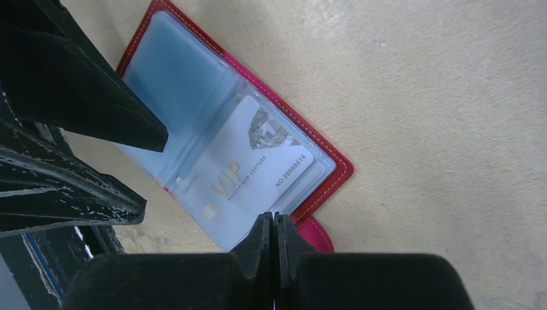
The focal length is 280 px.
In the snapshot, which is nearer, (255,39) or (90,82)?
(90,82)

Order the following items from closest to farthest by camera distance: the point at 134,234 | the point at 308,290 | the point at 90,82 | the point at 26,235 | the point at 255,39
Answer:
the point at 308,290 < the point at 90,82 < the point at 255,39 < the point at 134,234 < the point at 26,235

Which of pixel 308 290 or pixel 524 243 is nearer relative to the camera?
pixel 308 290

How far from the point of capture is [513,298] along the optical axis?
146mm

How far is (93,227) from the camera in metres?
0.240

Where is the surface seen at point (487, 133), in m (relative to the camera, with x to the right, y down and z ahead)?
(0.102, -0.012, 0.135)

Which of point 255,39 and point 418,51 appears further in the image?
point 255,39

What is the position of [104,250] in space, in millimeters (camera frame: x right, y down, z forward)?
(-152, 81, 242)

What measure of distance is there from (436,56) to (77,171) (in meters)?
0.165

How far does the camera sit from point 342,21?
0.145 m

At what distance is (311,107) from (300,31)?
0.041m

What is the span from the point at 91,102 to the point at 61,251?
0.187m

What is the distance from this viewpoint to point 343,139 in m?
0.157

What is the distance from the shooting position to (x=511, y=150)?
134 mm

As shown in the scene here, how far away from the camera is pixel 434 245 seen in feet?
0.504

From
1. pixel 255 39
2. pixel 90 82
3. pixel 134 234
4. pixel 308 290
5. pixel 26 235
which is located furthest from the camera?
pixel 26 235

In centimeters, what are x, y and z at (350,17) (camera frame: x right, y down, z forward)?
(3.7, -7.3, 14.3)

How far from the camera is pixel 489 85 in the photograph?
0.131 m

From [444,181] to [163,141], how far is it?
15.5 centimetres

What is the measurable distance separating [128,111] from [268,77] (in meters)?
0.079

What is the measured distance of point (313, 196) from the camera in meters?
0.164

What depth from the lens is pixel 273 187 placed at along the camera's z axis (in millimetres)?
164

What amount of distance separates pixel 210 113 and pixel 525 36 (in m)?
0.161
